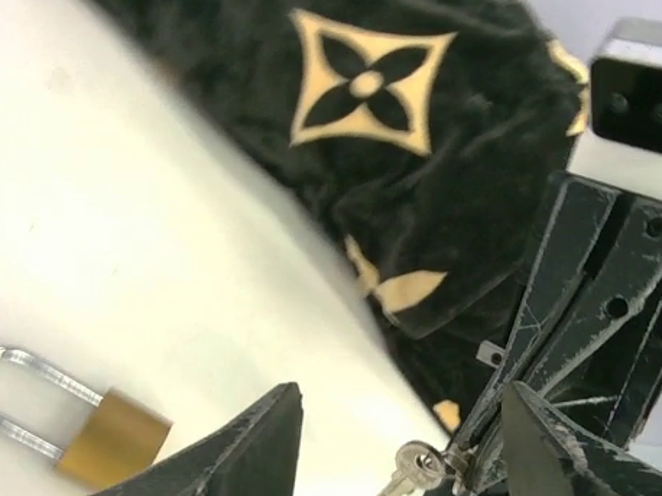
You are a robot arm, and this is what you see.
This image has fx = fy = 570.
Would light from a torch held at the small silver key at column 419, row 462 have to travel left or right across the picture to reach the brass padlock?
Left
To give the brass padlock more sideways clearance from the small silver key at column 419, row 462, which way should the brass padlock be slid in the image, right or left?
Left
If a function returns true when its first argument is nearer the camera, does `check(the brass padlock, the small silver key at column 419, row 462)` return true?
No
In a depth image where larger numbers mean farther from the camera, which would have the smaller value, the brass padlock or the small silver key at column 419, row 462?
The small silver key
